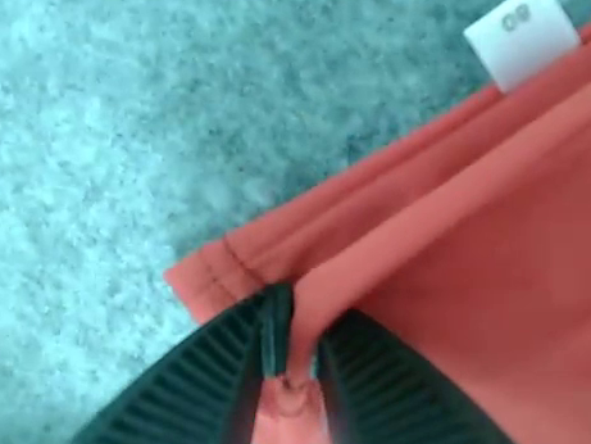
For this image, determine the depth of the spot at pixel (133, 155).
(A) 7.2 centimetres (B) 12.3 centimetres (C) 21.0 centimetres
B
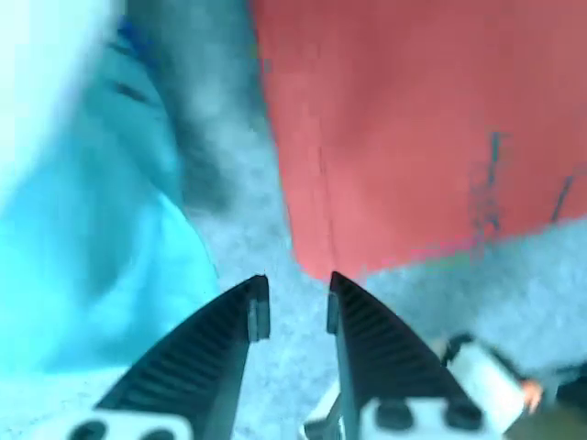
For this image, determine the depth of the spot at pixel (329, 392).
(A) 16.3 centimetres (B) 11.1 centimetres (C) 24.0 centimetres
C
